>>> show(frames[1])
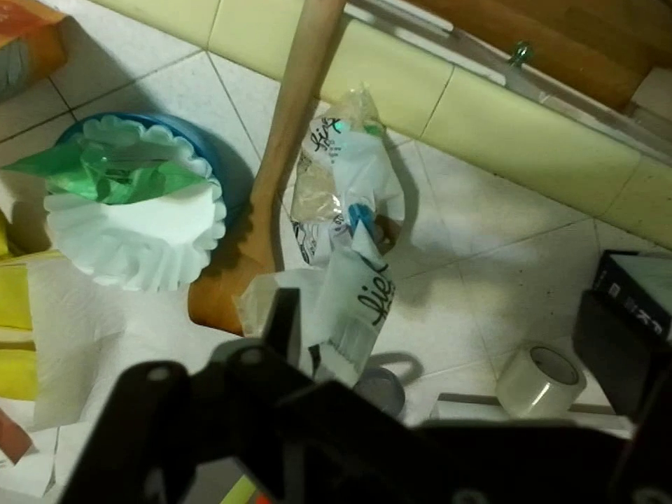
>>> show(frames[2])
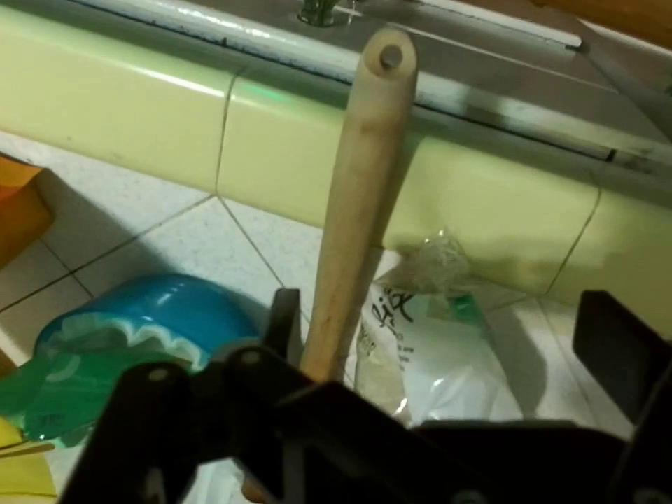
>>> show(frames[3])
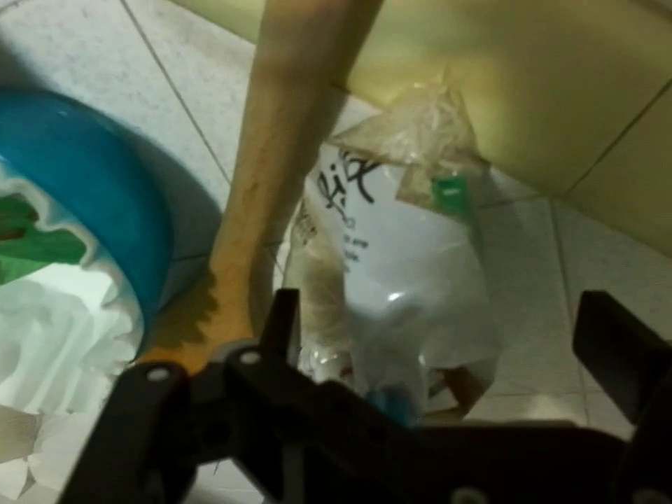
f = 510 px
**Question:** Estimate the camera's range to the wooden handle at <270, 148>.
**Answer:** Approximately 154 mm.

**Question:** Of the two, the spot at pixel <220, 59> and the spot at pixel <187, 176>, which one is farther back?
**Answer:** I'd go with the spot at pixel <187, 176>.

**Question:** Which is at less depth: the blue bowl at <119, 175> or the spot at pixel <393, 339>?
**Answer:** The spot at pixel <393, 339>, I think.

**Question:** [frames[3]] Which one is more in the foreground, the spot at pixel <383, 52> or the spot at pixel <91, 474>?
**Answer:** I'd say the spot at pixel <91, 474>.

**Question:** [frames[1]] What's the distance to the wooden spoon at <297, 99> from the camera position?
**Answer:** Maybe 331 mm.

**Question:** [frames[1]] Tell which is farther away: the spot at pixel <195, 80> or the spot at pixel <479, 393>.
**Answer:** The spot at pixel <479, 393> lies farther out.

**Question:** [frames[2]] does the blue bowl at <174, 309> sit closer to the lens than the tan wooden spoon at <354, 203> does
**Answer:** No

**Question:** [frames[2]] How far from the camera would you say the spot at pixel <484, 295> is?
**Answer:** Looks like 237 mm.

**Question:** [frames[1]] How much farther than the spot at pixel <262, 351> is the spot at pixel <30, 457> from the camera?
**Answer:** Just about 431 mm.

